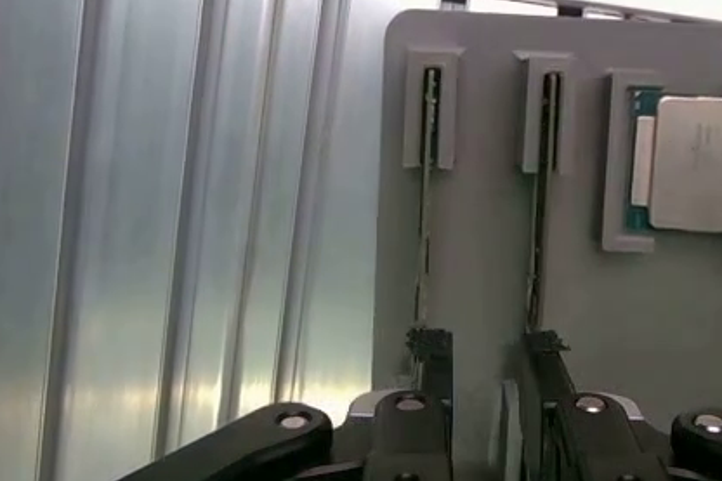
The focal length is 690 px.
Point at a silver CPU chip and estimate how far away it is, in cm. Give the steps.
Location: (712, 143)
Edges: (706, 232), (716, 97)
Size in pixels = √((716 − 706)² + (232 − 97)²) = 135 px
Physical size ≈ 4.3 cm
Distance from the camera = focal length × physical size ÷ size in pixels = 690 × 4.3 ÷ 135 = 22.0 cm
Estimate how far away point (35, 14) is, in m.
0.23
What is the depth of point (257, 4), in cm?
23.2
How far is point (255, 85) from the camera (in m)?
0.23
